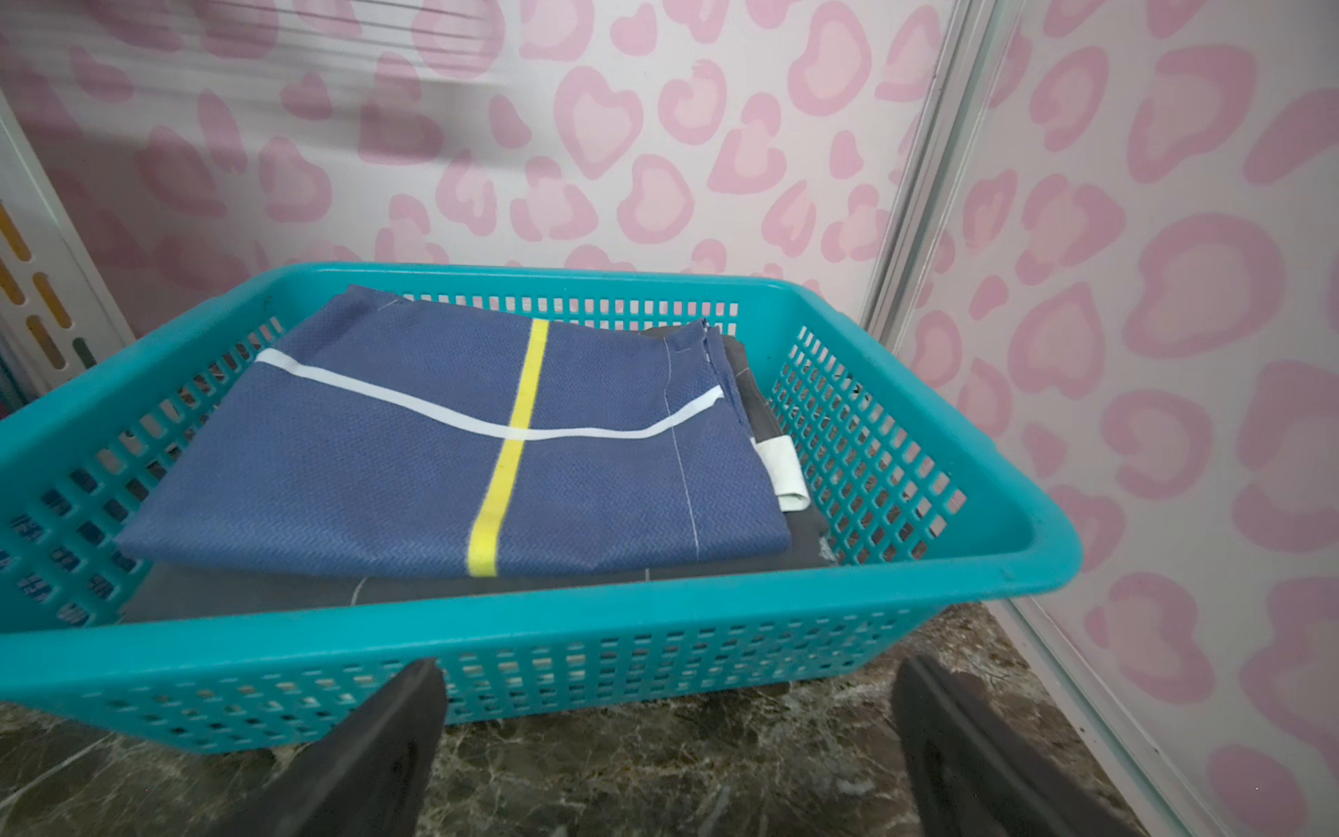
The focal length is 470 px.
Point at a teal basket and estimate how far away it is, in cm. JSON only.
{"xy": [946, 530], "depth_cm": 19.6}
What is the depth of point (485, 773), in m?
0.18
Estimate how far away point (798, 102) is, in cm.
40.4
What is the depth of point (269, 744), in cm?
17.3
